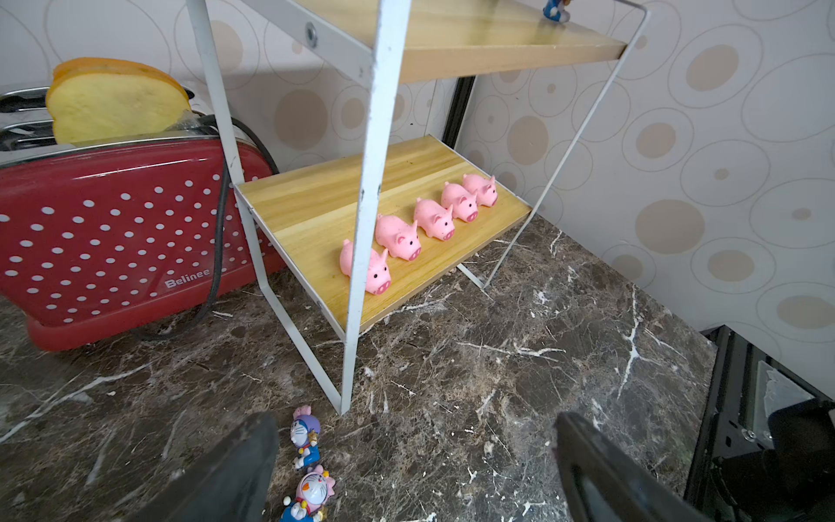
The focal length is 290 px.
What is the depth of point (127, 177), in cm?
25.2
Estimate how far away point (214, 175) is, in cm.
29.4
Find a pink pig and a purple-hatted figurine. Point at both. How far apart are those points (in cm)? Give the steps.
Pink pig: pixel (395, 234), depth ≈ 26.1 cm
Purple-hatted figurine: pixel (305, 428), depth ≈ 29.1 cm
Offset in the image plane ≈ 20.1 cm
Depth offset = 29.1 − 26.1 = 3.0 cm
Straight-line distance = √(offset in the image plane² + depth offset²) = √(20.1² + 3.0²) = 20.3 cm
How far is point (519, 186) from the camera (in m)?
0.77
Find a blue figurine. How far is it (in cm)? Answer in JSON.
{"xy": [561, 17], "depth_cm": 25.7}
